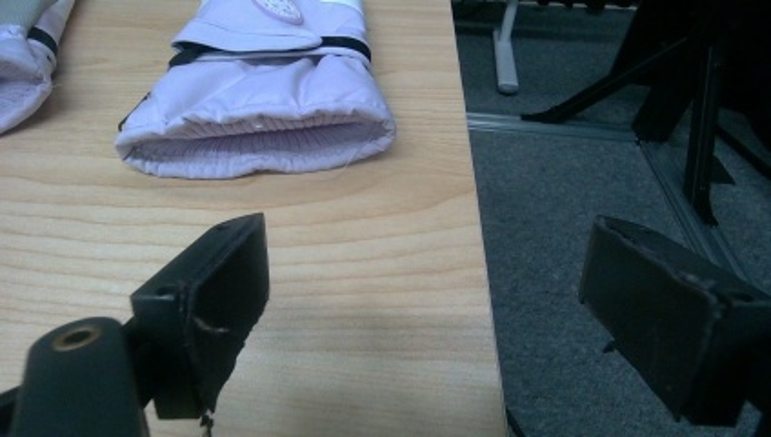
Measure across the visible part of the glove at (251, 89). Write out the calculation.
True span ≈ 9.9 cm
Edges: (153, 89), (377, 89)
Span in the image = 377 - 153 = 224 px
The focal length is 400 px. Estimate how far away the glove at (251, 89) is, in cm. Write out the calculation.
Depth = focal length · true span / span in the image = 400 · 9.9 / 224 = 17.7 cm
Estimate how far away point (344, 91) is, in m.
0.169
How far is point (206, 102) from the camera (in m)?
0.165
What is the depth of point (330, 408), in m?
0.110
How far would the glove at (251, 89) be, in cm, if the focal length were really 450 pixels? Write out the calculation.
Depth = focal length · true span / span in the image = 450 · 9.9 / 224 = 19.9 cm
